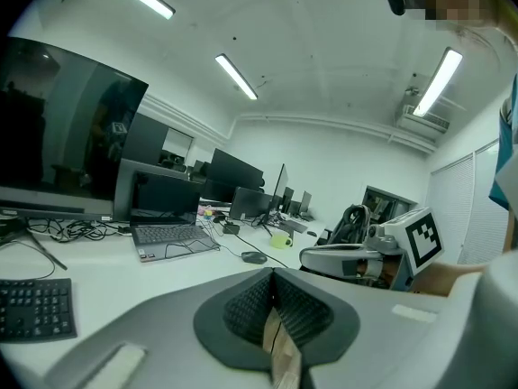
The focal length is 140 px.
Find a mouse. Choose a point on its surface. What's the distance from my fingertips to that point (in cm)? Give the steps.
Where the fingertips would meet: at (280, 266), depth: about 11.0 cm
Mouse: at (254, 257), depth: about 52.5 cm
Forward = object depth - fingertip depth = 52.5 - 11.0 = 41.5 cm
Right of the fingertips: about -7.5 cm
Down from the fingertips: about 16.5 cm
Straight-line distance = sqrt(forward^2 + right^2 + down^2) = sqrt(41.5^2 + (-7.5)^2 + 16.5^2) = 45.3 cm
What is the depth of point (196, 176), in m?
1.427
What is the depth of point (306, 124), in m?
2.881
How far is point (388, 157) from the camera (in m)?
2.216
